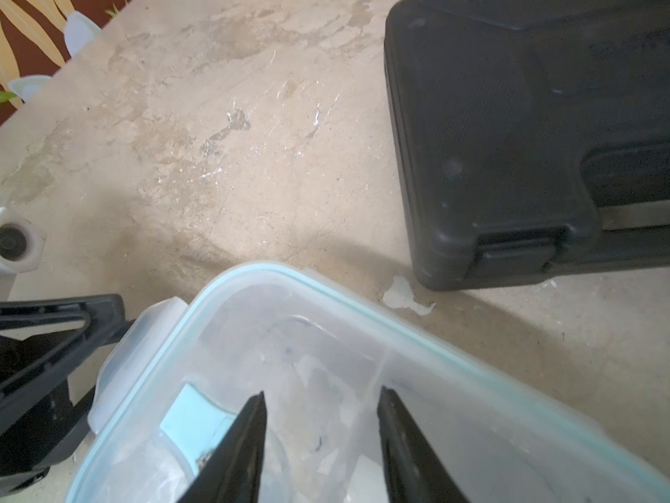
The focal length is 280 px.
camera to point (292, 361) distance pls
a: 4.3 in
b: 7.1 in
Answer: b: 7.1 in
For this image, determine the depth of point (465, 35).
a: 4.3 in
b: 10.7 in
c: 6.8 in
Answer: c: 6.8 in
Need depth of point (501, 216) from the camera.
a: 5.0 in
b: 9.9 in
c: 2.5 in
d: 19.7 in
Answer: a: 5.0 in
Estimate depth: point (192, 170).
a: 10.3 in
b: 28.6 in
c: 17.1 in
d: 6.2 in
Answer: a: 10.3 in
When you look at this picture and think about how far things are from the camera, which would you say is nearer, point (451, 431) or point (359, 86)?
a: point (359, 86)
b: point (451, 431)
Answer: b: point (451, 431)
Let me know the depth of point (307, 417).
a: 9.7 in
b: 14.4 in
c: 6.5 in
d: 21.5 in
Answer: c: 6.5 in
